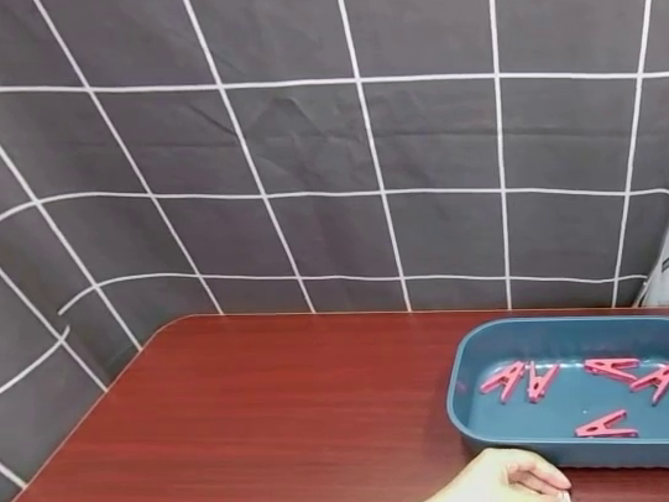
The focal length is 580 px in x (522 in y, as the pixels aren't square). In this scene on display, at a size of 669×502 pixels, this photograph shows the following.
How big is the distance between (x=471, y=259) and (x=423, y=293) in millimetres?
83

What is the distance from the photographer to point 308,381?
0.646 meters

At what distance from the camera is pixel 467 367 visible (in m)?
0.588

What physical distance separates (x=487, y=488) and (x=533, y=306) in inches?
12.51

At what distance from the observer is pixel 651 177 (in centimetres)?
51.7

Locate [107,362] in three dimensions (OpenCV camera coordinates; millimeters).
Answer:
(-255, 148, 769)

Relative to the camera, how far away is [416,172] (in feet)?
1.965

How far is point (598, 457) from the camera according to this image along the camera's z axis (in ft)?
1.460

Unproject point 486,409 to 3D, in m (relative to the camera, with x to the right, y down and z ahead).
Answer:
(0.144, 0.172, 0.545)

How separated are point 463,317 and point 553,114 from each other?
0.297 metres

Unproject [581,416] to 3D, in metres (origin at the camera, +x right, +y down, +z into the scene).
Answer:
(0.227, 0.174, 0.503)

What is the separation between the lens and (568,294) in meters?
0.639

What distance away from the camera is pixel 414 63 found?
530 millimetres

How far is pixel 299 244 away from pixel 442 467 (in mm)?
318

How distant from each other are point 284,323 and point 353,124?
30.2 centimetres

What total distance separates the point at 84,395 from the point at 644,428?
0.578 meters

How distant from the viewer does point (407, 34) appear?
0.519 metres

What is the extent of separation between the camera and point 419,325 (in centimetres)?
69.5
